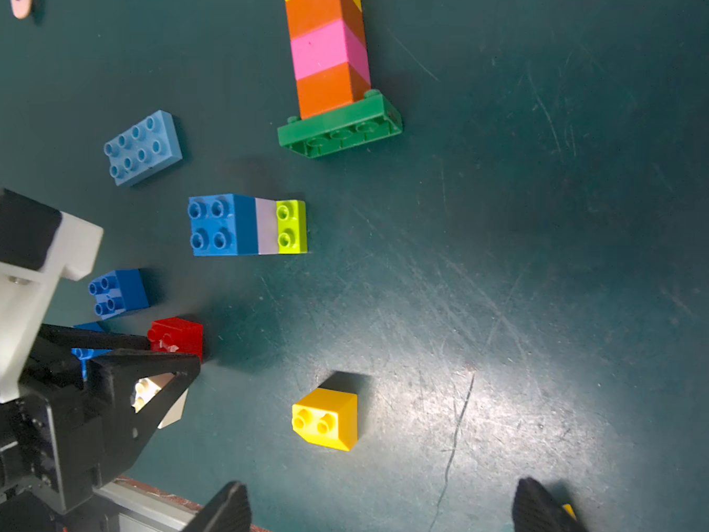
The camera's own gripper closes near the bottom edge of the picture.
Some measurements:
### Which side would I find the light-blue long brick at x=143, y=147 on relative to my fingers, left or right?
Left, judging by the image.

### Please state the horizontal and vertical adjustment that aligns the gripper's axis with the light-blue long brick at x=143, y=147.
You'd move 6.8in left and 2.7in up.

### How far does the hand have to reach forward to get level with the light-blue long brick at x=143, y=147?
Something like 8.7in.

